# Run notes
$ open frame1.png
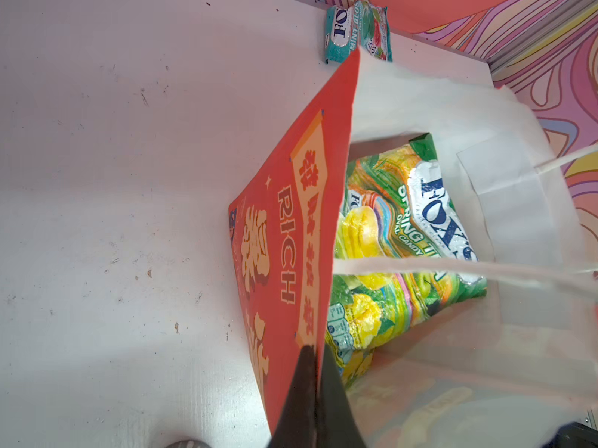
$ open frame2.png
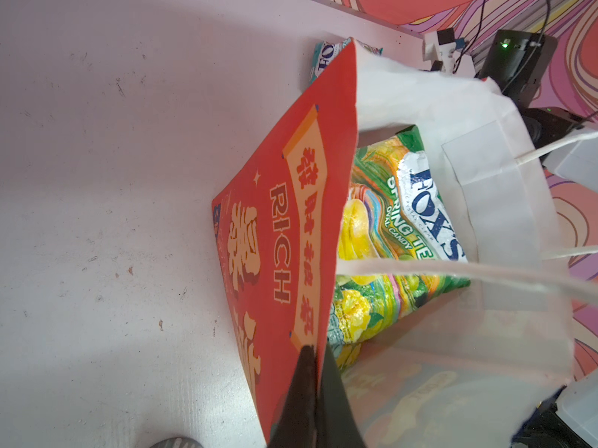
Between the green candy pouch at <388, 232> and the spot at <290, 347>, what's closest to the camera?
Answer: spot at <290, 347>
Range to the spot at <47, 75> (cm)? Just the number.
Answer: 27.6
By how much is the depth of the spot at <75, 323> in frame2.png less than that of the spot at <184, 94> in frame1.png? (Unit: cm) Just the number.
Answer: 7.8
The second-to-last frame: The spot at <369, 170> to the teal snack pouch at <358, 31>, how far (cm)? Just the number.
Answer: 36.7
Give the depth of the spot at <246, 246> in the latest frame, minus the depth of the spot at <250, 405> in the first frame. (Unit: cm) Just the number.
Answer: -13.3
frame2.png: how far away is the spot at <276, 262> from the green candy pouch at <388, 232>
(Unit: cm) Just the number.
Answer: 8.9
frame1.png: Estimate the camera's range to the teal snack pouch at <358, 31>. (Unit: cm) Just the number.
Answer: 41.9
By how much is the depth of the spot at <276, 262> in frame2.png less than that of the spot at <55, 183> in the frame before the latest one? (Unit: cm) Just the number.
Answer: 15.1
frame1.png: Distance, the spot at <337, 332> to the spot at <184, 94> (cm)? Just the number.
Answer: 33.4
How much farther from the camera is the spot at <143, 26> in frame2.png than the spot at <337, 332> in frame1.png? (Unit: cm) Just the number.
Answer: 17.2
